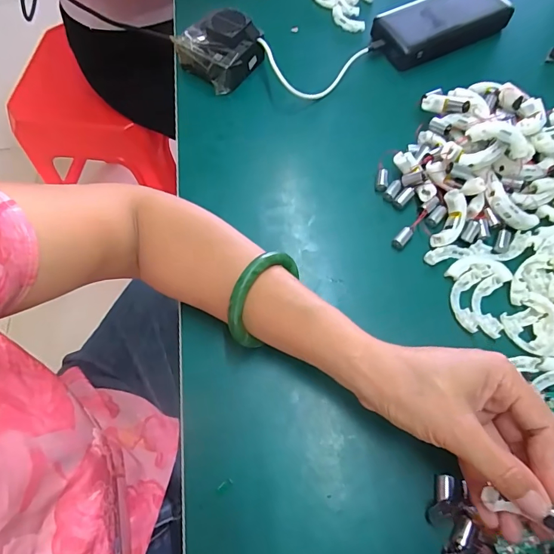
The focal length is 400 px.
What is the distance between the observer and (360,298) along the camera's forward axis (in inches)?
14.58

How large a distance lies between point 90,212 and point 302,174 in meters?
0.219

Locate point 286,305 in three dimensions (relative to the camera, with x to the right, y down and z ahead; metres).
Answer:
(0.007, 0.020, 0.288)

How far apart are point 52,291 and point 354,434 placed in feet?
0.828

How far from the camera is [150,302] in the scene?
538mm

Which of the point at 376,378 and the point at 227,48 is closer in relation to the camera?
the point at 376,378

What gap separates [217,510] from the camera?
300mm

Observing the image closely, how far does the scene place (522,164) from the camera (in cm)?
38.7

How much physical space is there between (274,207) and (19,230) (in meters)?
0.237

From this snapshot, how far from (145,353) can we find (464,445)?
38.7cm

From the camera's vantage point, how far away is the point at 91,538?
232 mm

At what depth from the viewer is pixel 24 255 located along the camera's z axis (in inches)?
9.11

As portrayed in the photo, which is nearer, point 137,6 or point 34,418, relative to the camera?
point 34,418

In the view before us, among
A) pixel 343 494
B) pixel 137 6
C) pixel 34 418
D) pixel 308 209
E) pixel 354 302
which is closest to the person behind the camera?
pixel 34 418

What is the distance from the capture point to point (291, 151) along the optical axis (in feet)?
1.425

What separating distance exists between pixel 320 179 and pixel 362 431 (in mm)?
245

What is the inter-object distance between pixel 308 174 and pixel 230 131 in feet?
0.339

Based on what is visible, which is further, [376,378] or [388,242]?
[388,242]

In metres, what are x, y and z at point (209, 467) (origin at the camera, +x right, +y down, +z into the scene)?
(-0.053, 0.148, 0.311)

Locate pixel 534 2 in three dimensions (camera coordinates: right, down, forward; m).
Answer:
(0.331, -0.354, 0.532)

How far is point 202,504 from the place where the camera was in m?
0.300

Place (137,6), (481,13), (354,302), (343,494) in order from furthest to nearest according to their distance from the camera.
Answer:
(137,6) → (481,13) → (354,302) → (343,494)

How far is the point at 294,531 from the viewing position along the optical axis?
297 mm
